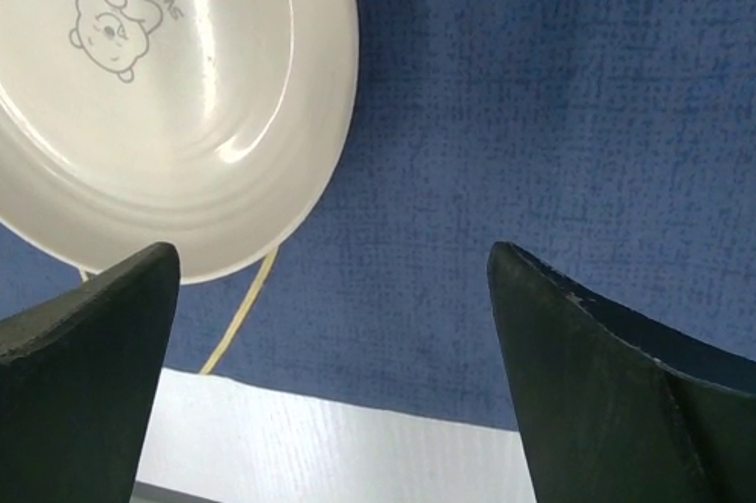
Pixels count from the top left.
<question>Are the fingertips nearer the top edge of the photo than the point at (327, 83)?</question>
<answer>No.</answer>
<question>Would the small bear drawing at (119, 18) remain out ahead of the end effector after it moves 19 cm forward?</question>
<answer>No.</answer>
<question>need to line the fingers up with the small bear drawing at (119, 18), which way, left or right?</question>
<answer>left</answer>
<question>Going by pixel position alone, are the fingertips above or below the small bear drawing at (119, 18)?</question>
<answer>Below.</answer>
